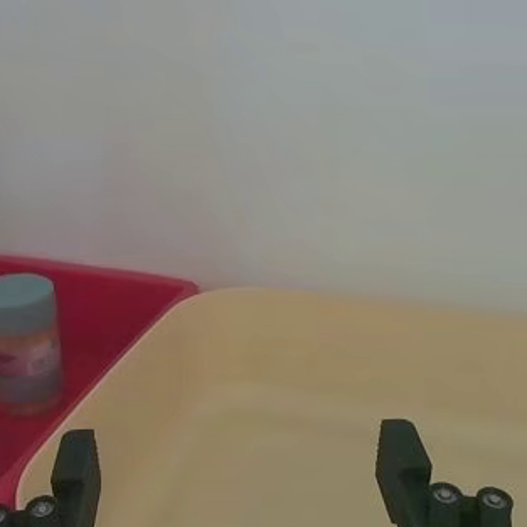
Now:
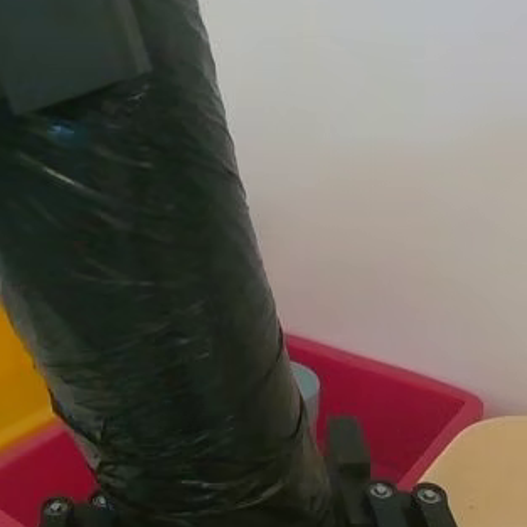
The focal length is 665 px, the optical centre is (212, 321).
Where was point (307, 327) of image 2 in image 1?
[42, 248]
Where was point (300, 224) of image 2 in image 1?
[20, 153]
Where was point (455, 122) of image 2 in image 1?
[131, 45]
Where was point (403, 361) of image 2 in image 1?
[128, 264]
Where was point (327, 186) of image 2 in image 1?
[37, 113]
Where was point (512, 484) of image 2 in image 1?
[221, 345]
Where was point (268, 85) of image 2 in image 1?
out of view
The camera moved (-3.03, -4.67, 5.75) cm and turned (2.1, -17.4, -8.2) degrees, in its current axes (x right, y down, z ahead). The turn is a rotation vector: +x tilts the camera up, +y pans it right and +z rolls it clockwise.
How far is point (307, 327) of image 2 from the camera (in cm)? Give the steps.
Same point in image 1: (42, 248)
Lens distortion: small
Corrected for the turn = (42, 248) rotated by (-2.1, 17.4, 8.2) degrees = (257, 266)
Shift in y = 266 - 327 = -61 px
Pixels from centre = 266 - 321 = -55 px
Depth = (focal length * move down - pixels from centre * move ahead) / shift = (665 * (-4.67) - (-55) * 5.75) / (-61) = (-3105.55 - (-316.25)) / (-61) = -2789.3 / (-61) = 45.7 cm
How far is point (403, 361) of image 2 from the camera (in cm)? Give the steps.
Same point in image 1: (128, 264)
Lens distortion: small
Corrected for the turn = (128, 264) rotated by (-2.1, 17.4, 8.2) degrees = (338, 291)
Shift in y = 291 - 361 = -70 px
Pixels from centre = 291 - 321 = -30 px
Depth = (focal length * move down - pixels from centre * move ahead) / shift = (665 * (-4.67) - (-30) * 5.75) / (-70) = (-3105.55 - (-172.5)) / (-70) = -2933.05 / (-70) = 41.9 cm
